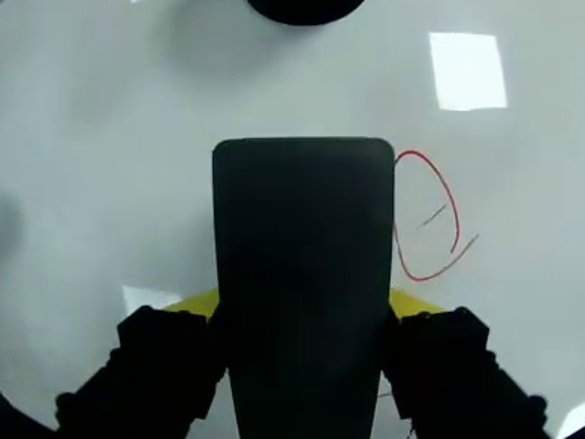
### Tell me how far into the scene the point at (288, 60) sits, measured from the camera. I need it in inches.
6.2 inches

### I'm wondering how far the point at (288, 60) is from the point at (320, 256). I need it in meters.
0.120 meters

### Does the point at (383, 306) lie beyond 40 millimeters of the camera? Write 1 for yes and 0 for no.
1

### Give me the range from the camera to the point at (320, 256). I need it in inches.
3.5 inches

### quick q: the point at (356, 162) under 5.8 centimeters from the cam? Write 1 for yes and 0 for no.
0

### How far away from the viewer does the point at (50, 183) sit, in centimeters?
19.3 centimeters

